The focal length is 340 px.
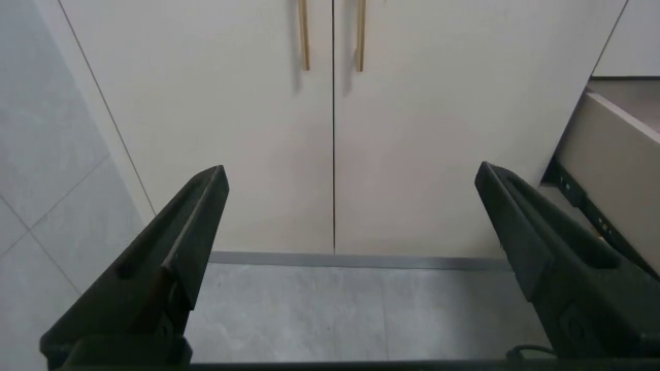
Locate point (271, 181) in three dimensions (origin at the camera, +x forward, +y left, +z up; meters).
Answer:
(0.711, 0.119, 0.017)

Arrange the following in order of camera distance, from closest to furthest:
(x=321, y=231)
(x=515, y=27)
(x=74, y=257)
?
1. (x=515, y=27)
2. (x=74, y=257)
3. (x=321, y=231)

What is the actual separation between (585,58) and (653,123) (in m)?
0.20

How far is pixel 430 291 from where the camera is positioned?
0.91 m

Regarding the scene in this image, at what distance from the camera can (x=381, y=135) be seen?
0.63m

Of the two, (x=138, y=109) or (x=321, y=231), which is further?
(x=321, y=231)

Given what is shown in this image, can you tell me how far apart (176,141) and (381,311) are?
2.076 feet

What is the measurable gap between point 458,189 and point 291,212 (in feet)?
1.20

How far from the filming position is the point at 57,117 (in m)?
0.55

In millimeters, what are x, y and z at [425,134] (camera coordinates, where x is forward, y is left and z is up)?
(619, -179, 103)

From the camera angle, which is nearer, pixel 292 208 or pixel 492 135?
pixel 492 135

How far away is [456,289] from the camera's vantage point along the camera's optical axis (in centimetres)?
91.3

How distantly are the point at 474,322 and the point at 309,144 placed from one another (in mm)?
612

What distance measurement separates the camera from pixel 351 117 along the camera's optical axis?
0.60 meters

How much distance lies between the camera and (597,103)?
54.5 cm

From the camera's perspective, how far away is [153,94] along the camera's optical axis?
592 millimetres

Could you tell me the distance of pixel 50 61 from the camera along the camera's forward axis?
1.756 ft

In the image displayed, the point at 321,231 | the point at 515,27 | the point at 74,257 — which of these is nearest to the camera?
the point at 515,27

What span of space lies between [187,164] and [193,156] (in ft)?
0.09

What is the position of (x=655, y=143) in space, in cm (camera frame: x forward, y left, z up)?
(44.0, -43.5, 6.2)

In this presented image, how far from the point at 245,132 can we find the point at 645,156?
0.62 metres

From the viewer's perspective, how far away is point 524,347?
2.510ft
